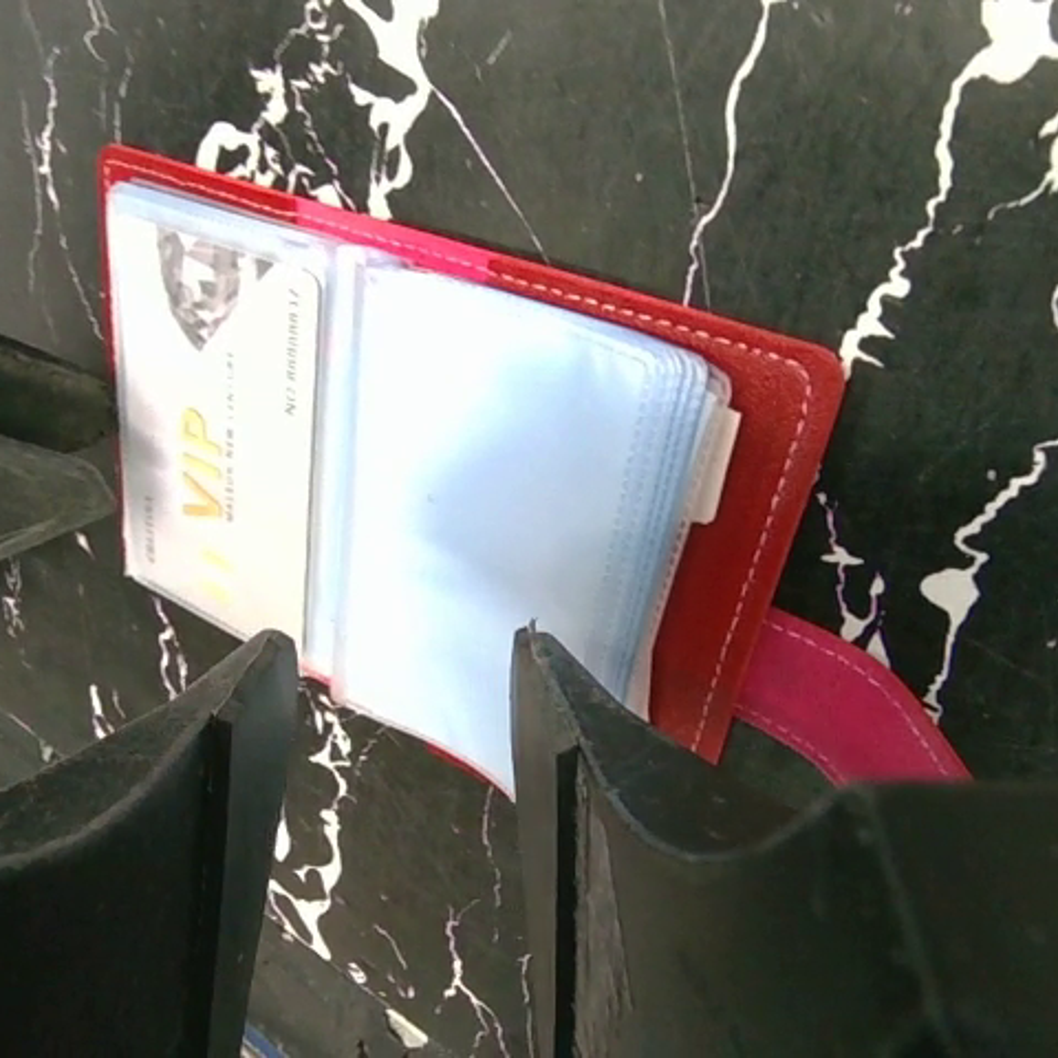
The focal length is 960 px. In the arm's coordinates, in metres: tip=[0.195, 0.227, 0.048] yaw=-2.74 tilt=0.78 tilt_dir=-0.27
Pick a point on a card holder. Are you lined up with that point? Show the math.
Card holder: pixel (435, 318)
Spot straight below the gripper: (491, 590)
Gap right in the image ≈ -0.012 m
Gap up in the image ≈ 0.046 m
Image right, in the arm's axes = (cos(yaw), sin(yaw)) = (cos(-2.74), sin(-2.74)) = (-0.920, -0.391)
Image up, in the arm's axes = (-sin(yaw), cos(yaw)) = (0.391, -0.920)
Move = gap right × image right + gap up × image up = -0.012 × (-0.920, -0.391) + 0.046 × (0.391, -0.920) = (0.029, -0.038) m
Target = tip + move = (0.195, 0.227) + (0.029, -0.038) = (0.224, 0.189) m
Distance to move = √(0.029² + (-0.038)²) = 0.048 m
Lined up (within 0.02 m)? 0.048 ≥ 0.02, so no
